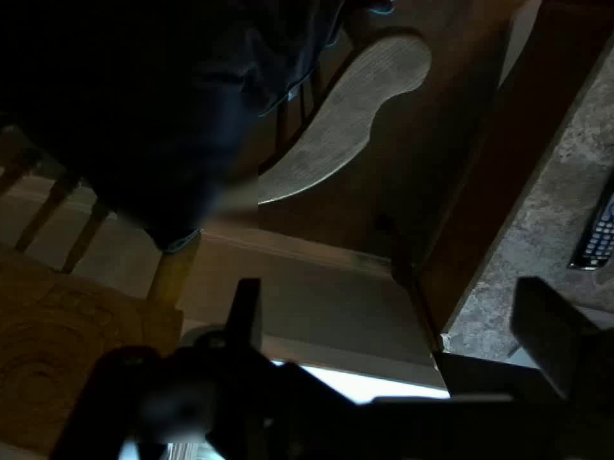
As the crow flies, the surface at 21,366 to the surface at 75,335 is 44 millimetres.
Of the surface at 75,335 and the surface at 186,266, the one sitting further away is the surface at 186,266.
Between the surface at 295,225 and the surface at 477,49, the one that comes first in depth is the surface at 477,49.
